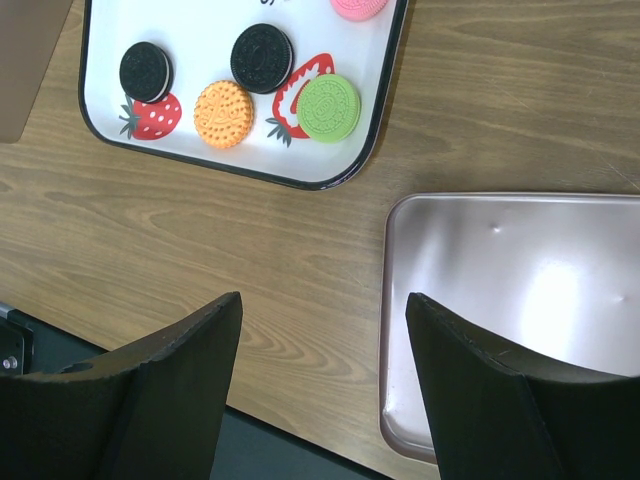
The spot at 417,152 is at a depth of 26 cm.
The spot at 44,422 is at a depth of 5 cm.
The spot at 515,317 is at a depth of 25 cm.
